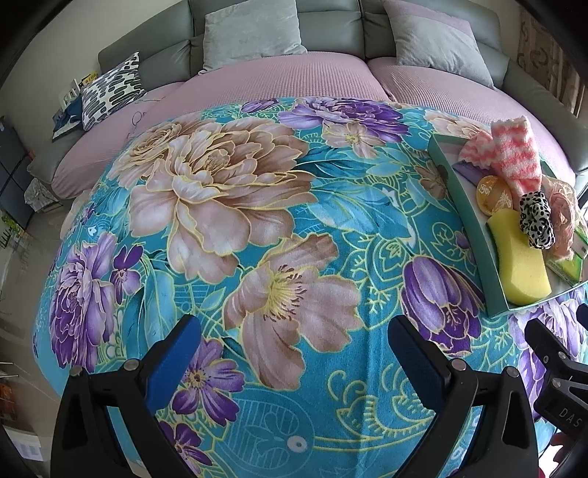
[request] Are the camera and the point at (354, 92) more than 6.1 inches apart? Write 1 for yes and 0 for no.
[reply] 1
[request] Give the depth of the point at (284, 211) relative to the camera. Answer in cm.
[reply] 21.4
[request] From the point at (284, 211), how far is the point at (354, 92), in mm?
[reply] 355
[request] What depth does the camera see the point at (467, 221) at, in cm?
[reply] 17.3
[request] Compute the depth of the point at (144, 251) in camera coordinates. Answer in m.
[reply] 0.216
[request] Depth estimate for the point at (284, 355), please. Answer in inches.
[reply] 6.0
